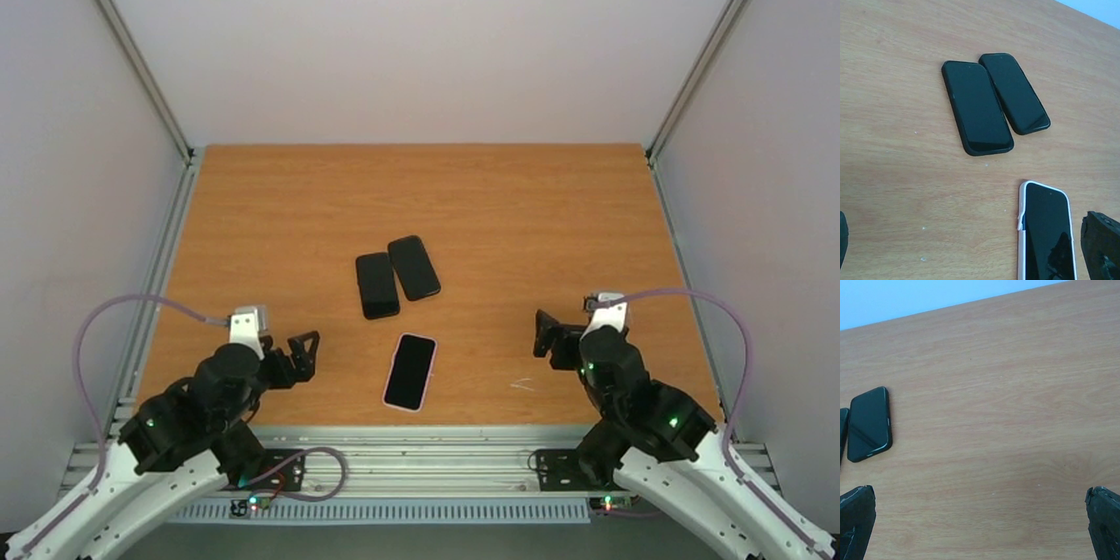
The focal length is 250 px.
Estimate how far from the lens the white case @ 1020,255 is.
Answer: 11.1 inches
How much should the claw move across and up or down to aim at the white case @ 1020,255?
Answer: Right 2.5 inches and down 6.7 inches
